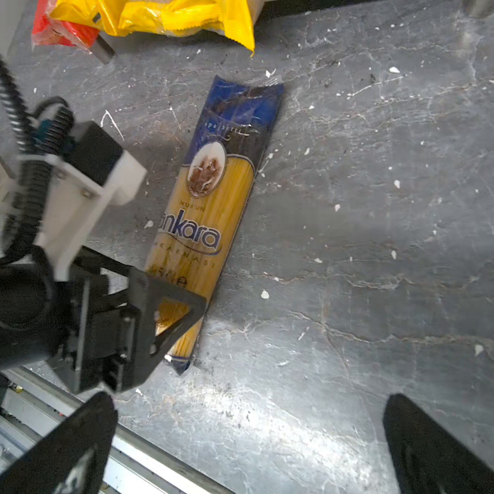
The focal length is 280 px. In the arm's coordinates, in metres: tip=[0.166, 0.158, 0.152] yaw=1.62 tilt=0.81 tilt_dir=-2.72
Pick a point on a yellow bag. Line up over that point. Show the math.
Yellow bag: pixel (173, 17)
Going straight down, the gripper lands at: (312, 360)
Gap right in the image ≈ -0.081 m
Gap up in the image ≈ 0.256 m
Image right, in the arm's axes = (cos(yaw), sin(yaw)) = (cos(1.62), sin(1.62)) = (-0.049, 0.999)
Image up, in the arm's axes = (-sin(yaw), cos(yaw)) = (-0.999, -0.049)
Move = gap right * image right + gap up * image up = -0.081 * (-0.049, 0.999) + 0.256 * (-0.999, -0.049) = (-0.252, -0.093) m
Target = tip + move = (0.166, 0.158) + (-0.252, -0.093) = (-0.086, 0.065) m
Distance to move = sqrt((-0.252)^2 + (-0.093)^2) = 0.269 m
Lined up already (within 0.02 m)? 0.269 >= 0.02, so no
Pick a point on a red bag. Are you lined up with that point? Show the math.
Red bag: pixel (52, 31)
Going straight down, the gripper lands at: (312, 360)
Gap right in the image ≈ -0.254 m
Gap up in the image ≈ 0.329 m
Image right, in the arm's axes = (cos(yaw), sin(yaw)) = (cos(1.62), sin(1.62)) = (-0.049, 0.999)
Image up, in the arm's axes = (-sin(yaw), cos(yaw)) = (-0.999, -0.049)
Move = gap right * image right + gap up * image up = -0.254 * (-0.049, 0.999) + 0.329 * (-0.999, -0.049) = (-0.316, -0.270) m
Target = tip + move = (0.166, 0.158) + (-0.316, -0.270) = (-0.150, -0.112) m
Distance to move = sqrt((-0.316)^2 + (-0.270)^2) = 0.416 m
Lined up (within 0.02 m)? 0.416 >= 0.02, so no
